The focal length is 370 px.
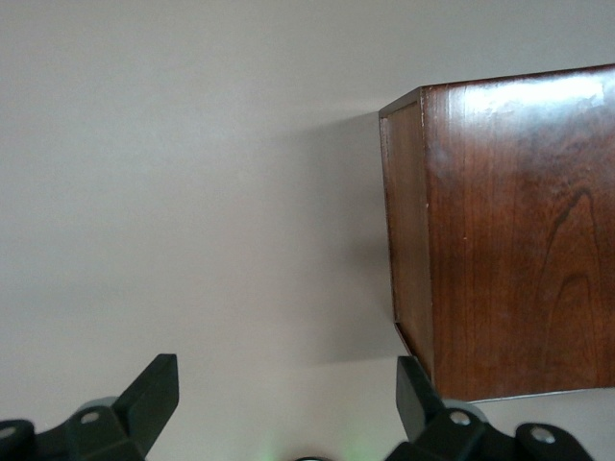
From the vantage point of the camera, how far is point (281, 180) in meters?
0.576

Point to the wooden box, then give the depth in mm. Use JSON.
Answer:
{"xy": [509, 231], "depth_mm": 376}

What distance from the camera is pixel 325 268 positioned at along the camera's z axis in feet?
1.987

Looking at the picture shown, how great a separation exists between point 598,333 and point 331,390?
40.9 cm

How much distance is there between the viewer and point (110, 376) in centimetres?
64.2

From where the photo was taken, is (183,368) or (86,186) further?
(183,368)

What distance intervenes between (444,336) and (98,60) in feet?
1.959

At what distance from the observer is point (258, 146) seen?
1.852 feet

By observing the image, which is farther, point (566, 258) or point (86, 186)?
point (86, 186)

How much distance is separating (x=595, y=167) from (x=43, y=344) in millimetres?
821

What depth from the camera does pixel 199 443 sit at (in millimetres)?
671

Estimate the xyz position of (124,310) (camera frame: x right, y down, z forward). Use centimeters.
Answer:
(-31.0, 12.7, 61.7)

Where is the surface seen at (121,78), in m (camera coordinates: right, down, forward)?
(-0.278, -0.230, 0.543)

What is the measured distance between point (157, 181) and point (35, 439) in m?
0.519

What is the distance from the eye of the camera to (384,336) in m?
0.631

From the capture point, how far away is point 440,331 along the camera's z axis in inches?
15.75

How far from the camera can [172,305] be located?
0.616 m

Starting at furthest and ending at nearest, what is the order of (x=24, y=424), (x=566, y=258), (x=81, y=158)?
(x=81, y=158), (x=566, y=258), (x=24, y=424)
